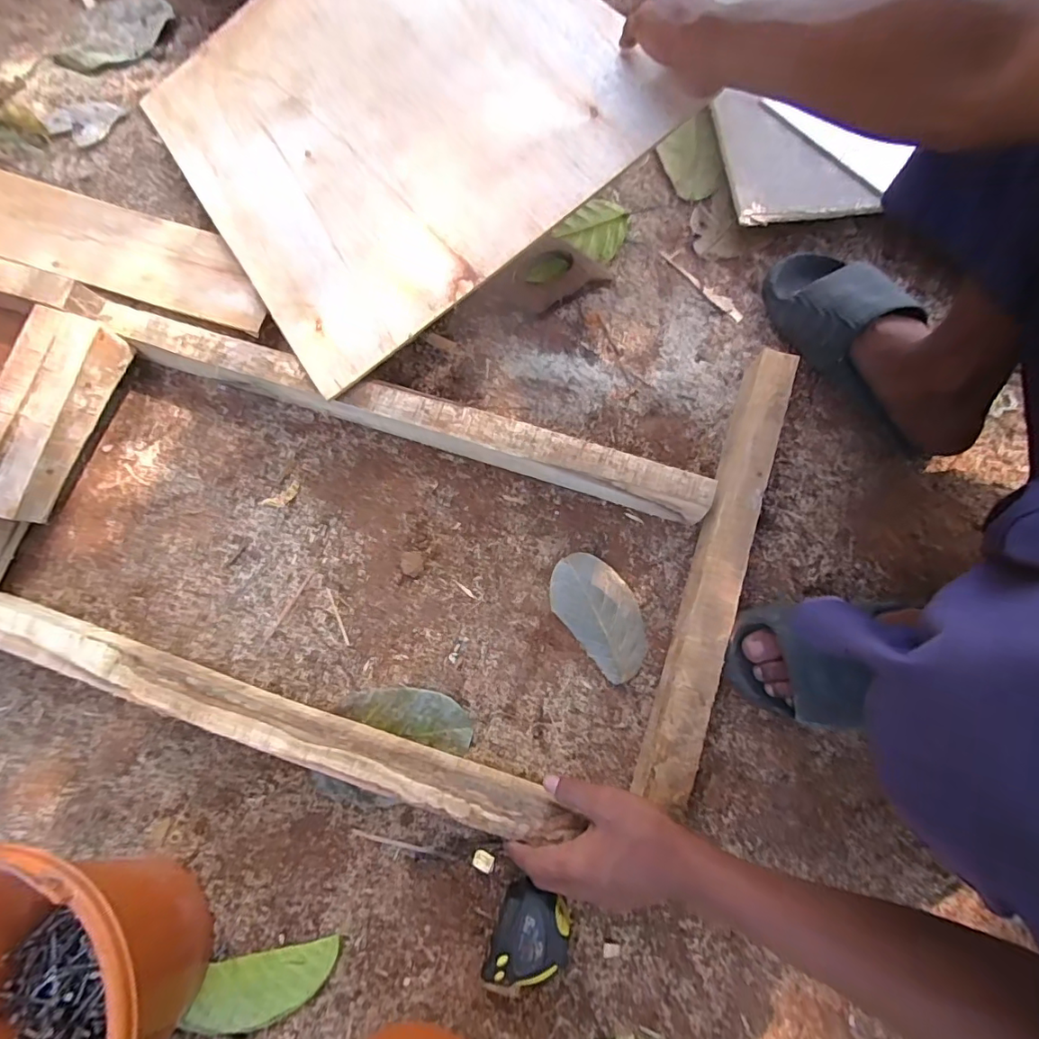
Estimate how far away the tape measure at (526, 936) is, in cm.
47.1
